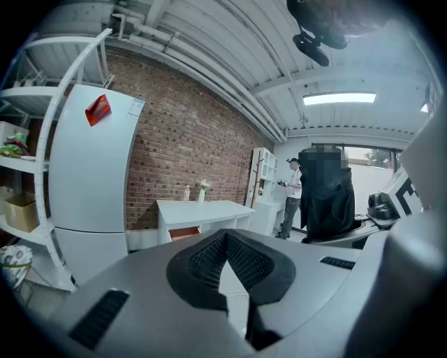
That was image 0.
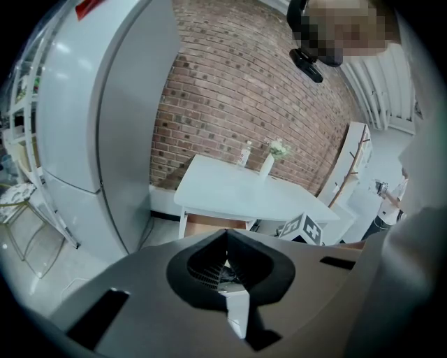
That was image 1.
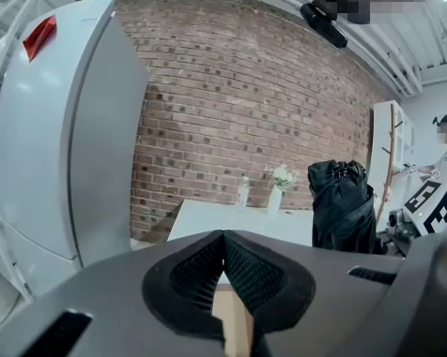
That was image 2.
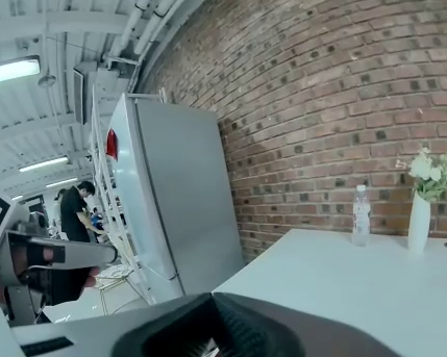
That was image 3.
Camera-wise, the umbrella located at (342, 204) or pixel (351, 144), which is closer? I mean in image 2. umbrella located at (342, 204)
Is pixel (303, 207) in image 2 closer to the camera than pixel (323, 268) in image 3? No
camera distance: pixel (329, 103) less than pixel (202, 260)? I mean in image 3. Yes
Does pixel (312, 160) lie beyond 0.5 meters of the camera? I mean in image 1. Yes
